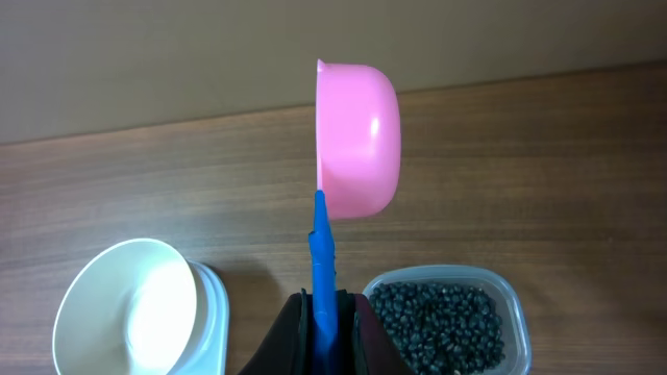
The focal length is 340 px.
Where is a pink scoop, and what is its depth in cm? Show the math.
Location: (357, 120)
Edge pixels: (317, 140), (399, 140)
Span in pixels = 399 − 317 = 82 px
True span ≈ 3.3 cm
Distance from the camera = focal length × true span ÷ span in pixels = 340 × 3.3 ÷ 82 = 13.7 cm
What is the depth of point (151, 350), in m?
0.41
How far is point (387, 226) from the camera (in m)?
0.46
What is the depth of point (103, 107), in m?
0.56
